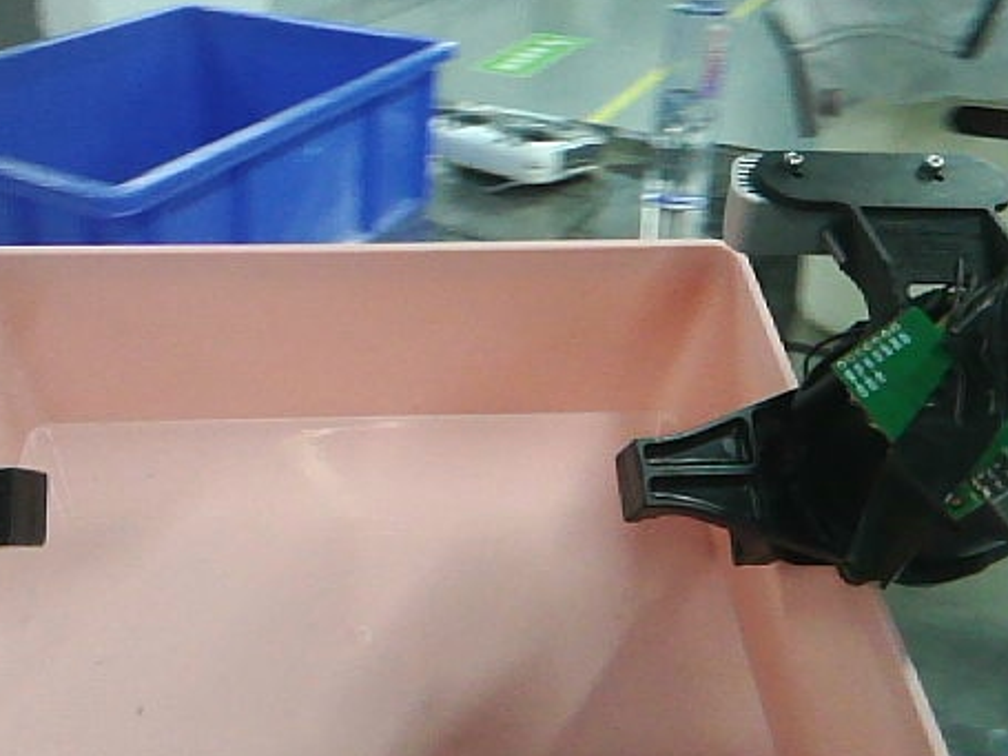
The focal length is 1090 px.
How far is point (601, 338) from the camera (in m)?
0.479
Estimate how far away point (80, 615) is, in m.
0.431
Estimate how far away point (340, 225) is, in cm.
95.7
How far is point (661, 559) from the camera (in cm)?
45.5
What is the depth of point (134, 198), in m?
0.730
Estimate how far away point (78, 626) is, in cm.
42.7
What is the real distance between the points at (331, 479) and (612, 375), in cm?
13.5
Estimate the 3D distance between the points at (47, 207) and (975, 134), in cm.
67.9
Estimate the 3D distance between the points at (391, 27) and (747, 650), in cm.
82.2
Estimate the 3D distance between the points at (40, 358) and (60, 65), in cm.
67.9
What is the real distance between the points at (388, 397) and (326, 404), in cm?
2.9
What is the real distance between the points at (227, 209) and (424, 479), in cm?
39.8
